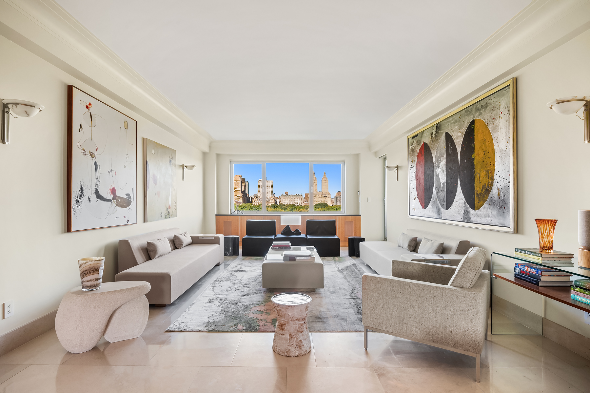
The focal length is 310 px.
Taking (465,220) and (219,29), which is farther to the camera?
(465,220)

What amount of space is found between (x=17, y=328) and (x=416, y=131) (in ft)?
19.3

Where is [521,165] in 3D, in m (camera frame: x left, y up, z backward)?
(-2.27, 0.31, -3.07)

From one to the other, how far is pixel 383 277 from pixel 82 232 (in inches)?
128

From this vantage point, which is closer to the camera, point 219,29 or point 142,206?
point 219,29

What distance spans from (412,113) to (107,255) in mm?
5183

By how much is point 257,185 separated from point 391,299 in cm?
682

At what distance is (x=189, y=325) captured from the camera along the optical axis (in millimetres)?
3000

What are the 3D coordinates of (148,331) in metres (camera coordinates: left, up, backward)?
(1.37, -1.27, -2.86)

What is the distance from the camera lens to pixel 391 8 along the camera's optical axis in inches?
102

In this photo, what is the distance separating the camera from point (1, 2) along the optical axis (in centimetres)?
231

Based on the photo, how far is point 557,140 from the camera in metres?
2.67

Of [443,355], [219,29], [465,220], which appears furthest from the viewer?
[465,220]

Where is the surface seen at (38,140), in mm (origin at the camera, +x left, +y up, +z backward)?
(2374, 520, -2826)

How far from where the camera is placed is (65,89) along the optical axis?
125 inches

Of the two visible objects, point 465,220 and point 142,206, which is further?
point 142,206

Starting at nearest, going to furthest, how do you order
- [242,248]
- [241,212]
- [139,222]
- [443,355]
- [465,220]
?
[443,355], [465,220], [139,222], [242,248], [241,212]

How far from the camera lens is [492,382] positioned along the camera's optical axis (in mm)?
2055

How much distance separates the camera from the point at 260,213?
8.77 meters

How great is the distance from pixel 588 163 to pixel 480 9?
1.53m

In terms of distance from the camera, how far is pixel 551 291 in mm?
2074

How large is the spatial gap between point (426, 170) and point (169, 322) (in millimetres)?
4369

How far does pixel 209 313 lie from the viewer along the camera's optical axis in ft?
10.9
